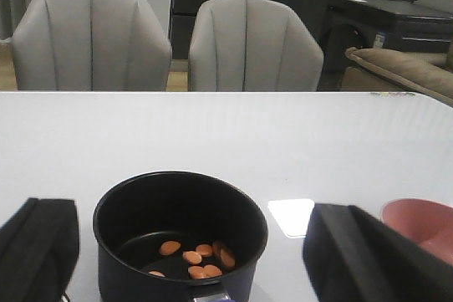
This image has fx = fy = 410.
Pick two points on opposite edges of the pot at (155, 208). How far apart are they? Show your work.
Real span ≈ 14.3 cm
Edges: (98, 261), (255, 262)
Span in pixels = √((255 − 98)² + (262 − 261)²) = 157 px
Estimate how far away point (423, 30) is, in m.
1.888
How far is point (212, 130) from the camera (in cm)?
78.3
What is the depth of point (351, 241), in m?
0.091
